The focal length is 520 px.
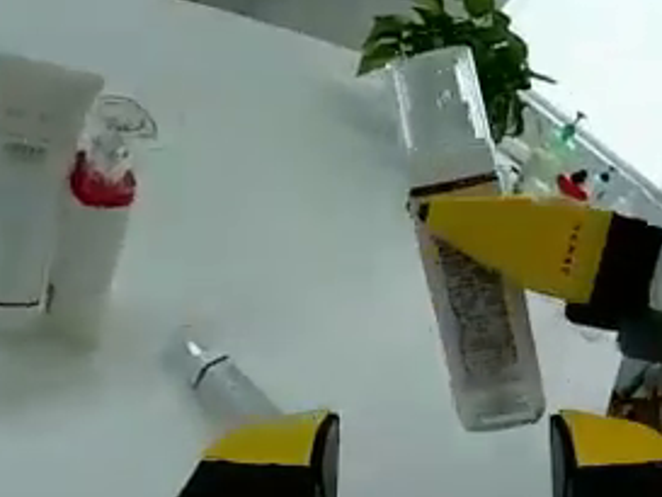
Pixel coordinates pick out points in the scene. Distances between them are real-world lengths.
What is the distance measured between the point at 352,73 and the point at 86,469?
1.230 meters

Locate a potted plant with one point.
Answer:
(454, 35)

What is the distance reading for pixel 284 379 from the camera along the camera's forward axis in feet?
1.323

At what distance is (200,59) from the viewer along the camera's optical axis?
84.2 cm

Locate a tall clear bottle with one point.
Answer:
(469, 294)

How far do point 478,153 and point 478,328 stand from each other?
5.0 centimetres

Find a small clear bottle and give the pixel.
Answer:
(212,379)

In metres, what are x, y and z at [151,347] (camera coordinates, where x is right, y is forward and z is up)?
(-0.134, 0.359, -0.075)

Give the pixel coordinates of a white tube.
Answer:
(27,173)

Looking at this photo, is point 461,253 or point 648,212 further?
point 648,212

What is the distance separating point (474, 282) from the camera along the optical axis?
5.44 inches

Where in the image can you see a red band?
[103, 183]

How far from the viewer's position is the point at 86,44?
64.8 cm

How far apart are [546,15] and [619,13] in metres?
0.355

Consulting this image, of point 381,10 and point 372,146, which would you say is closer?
point 372,146

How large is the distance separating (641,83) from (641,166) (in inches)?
14.93

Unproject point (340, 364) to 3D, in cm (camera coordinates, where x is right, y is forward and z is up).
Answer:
(0.6, 44.8, -10.3)

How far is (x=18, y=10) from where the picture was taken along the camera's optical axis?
60.3cm

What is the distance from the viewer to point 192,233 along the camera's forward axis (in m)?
0.483

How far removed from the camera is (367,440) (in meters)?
0.391

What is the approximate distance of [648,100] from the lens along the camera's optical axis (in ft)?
6.147

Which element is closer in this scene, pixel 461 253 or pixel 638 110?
pixel 461 253
